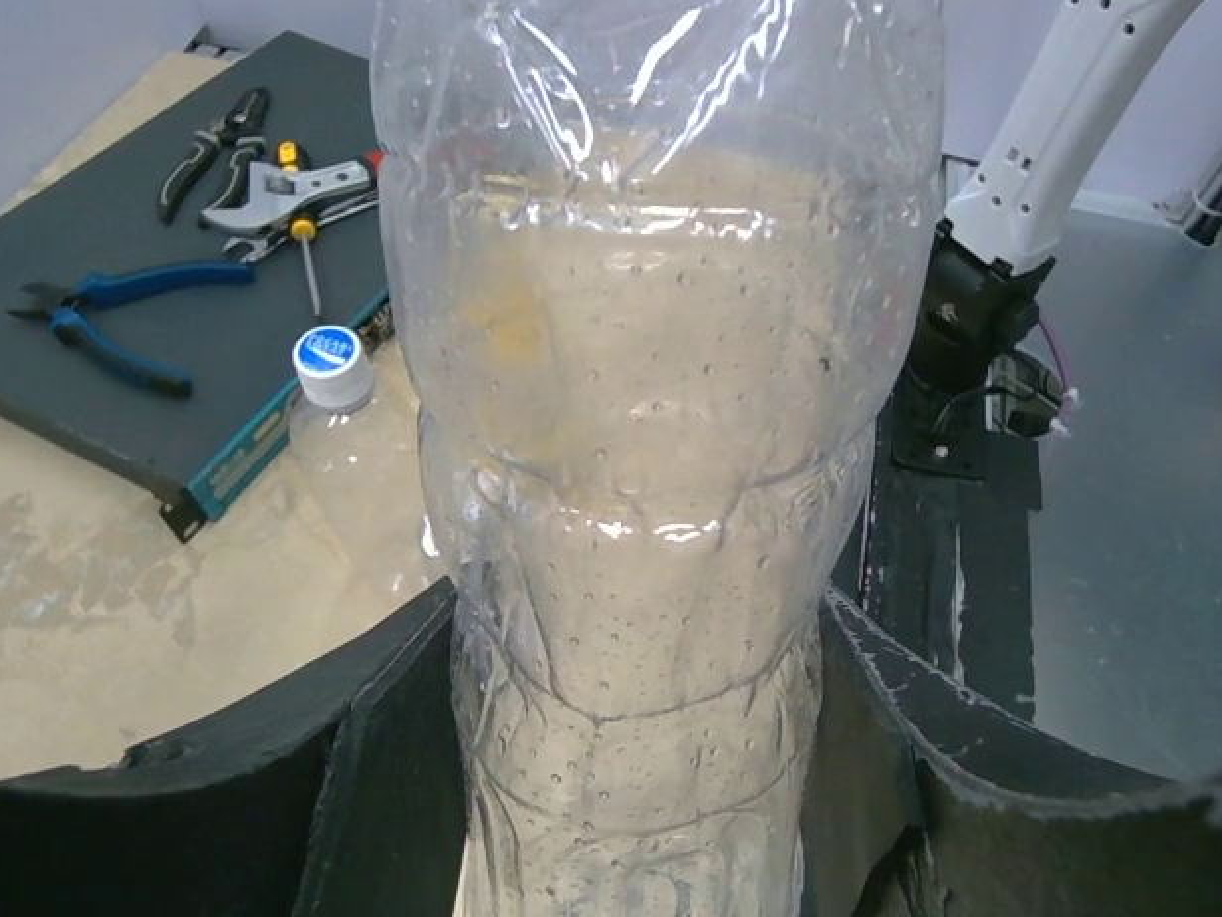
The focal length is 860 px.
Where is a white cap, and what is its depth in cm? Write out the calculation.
Pixel: (332, 362)
Edges: (314, 328), (350, 408)
Apparent span = √((350 - 314)² + (408 - 328)²) = 88 px
Actual span ≈ 3.9 cm
Distance = focal length × actual span / apparent span = 860 × 3.9 / 88 = 38.1 cm
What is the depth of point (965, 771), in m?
0.068
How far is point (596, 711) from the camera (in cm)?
9.6
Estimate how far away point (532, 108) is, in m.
0.073
